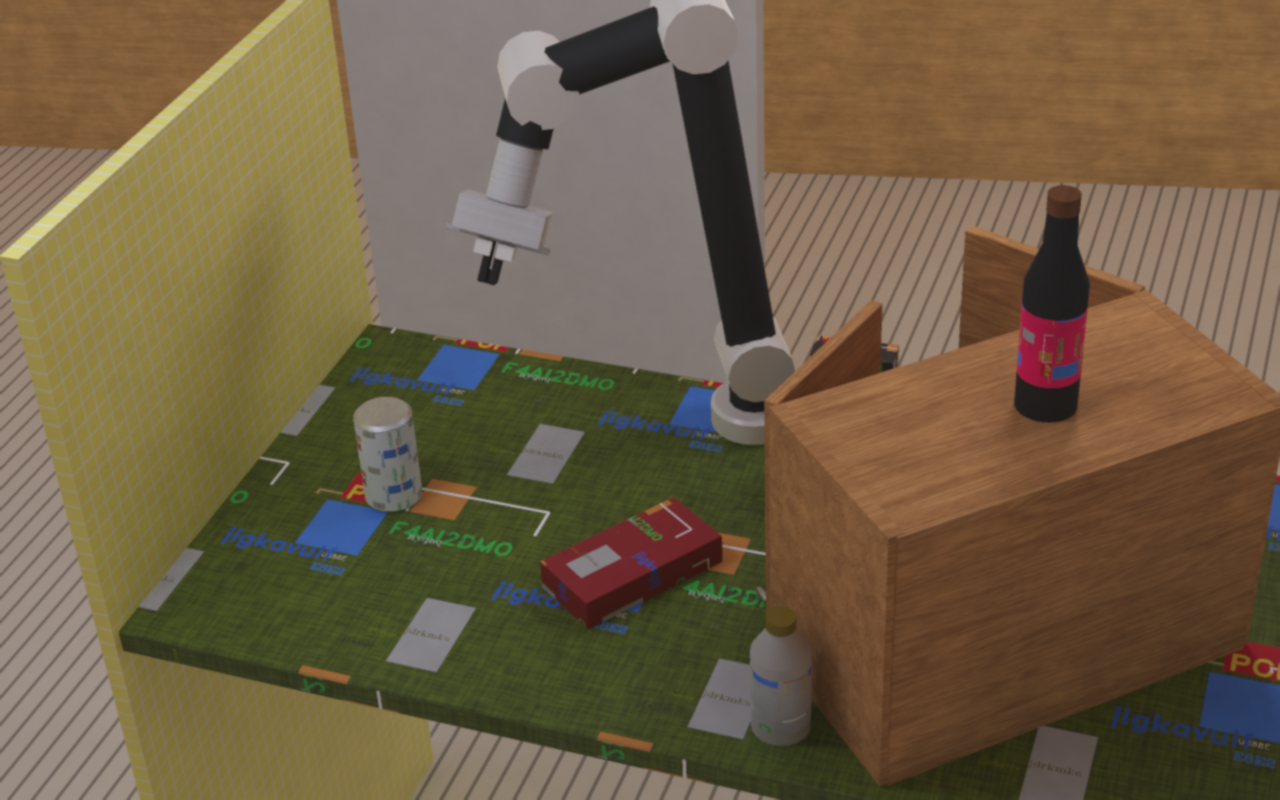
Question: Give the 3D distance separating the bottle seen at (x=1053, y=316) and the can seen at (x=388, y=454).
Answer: 0.81 m

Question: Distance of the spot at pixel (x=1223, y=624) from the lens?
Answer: 2.10 m

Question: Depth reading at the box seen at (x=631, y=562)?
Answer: 2.23 m

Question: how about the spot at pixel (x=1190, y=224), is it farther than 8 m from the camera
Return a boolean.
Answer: false

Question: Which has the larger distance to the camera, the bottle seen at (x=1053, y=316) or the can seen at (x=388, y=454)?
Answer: the can

